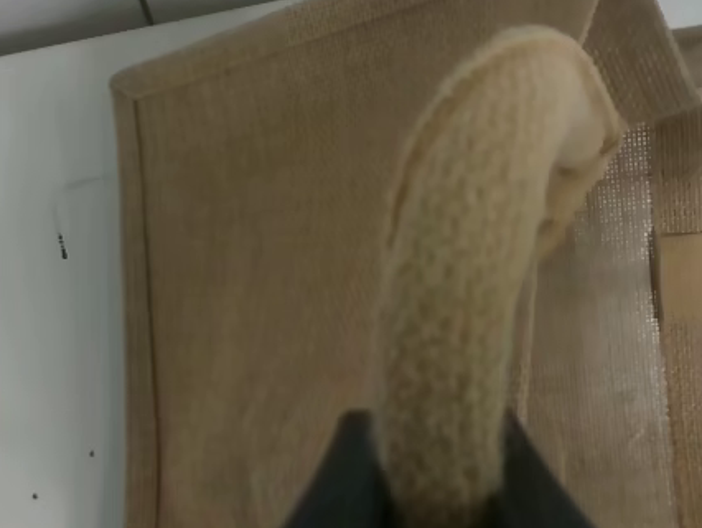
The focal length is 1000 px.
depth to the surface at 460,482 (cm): 9.4
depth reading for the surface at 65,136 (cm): 51.5
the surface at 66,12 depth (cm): 50.6
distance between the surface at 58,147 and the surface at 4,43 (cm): 6.4
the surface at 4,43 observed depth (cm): 52.6
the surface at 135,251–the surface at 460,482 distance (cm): 38.8
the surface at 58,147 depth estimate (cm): 51.4
